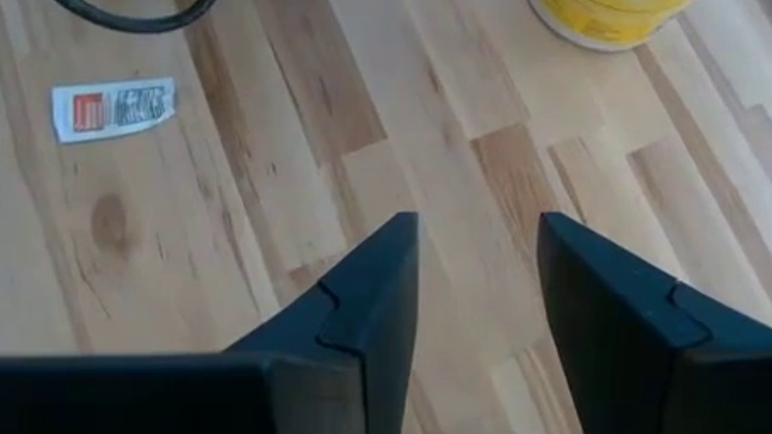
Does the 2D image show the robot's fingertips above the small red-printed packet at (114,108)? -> no
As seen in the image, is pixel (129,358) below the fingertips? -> yes
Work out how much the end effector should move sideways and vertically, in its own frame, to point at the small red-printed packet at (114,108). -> left: 187 millimeters / down: 35 millimeters
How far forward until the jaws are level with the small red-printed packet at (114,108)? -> roughly 191 millimeters
